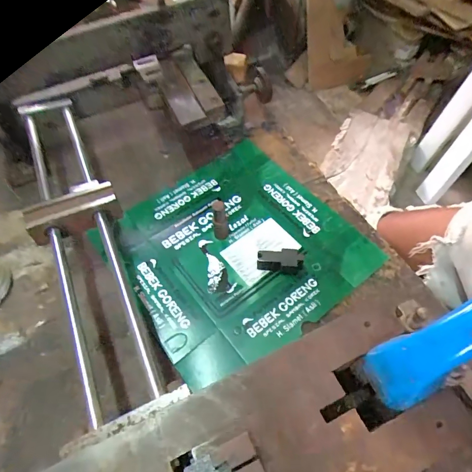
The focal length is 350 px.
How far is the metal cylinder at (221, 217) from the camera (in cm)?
45.5
